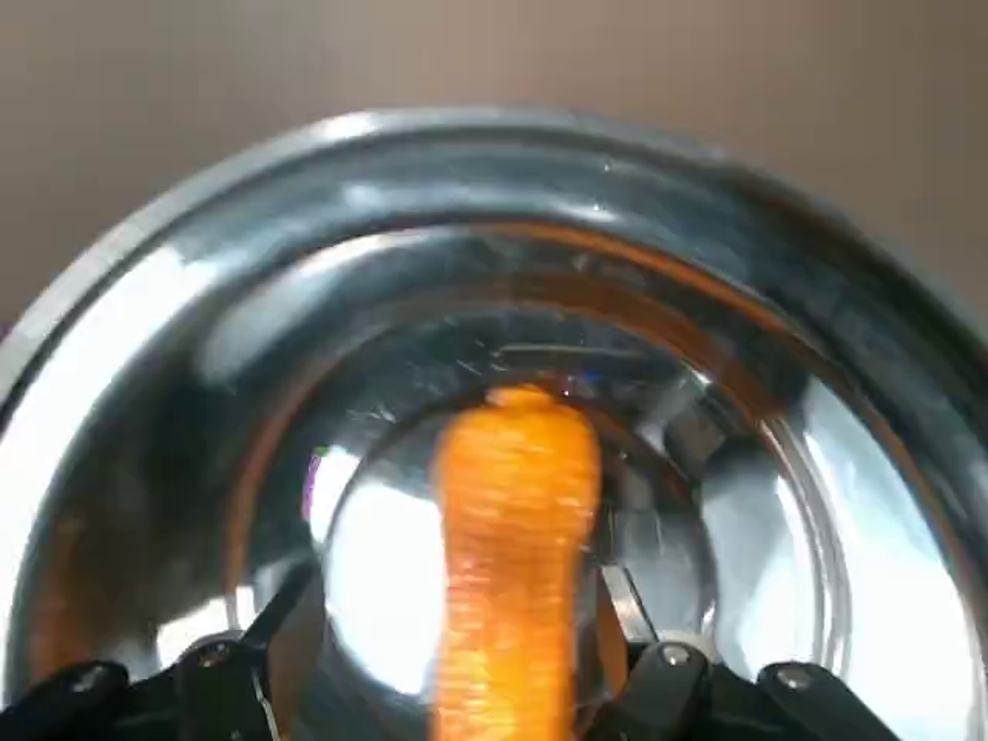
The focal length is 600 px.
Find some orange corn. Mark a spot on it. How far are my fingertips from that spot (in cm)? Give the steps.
Where the fingertips would meet: pixel (463, 582), depth ≈ 15.6 cm
Orange corn: pixel (517, 527), depth ≈ 16.6 cm
Ahead = object depth − fingertip depth = 16.6 − 15.6 = 1.0 cm
Right of the fingertips ≈ 1.5 cm
Down from the fingertips ≈ -1.2 cm
Straight-line distance = √(ahead² + right² + down²) = √(1.0² + 1.5² + (-1.2)²) = 2.2 cm
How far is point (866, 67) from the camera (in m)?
0.222
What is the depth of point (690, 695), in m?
0.092
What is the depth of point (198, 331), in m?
0.161
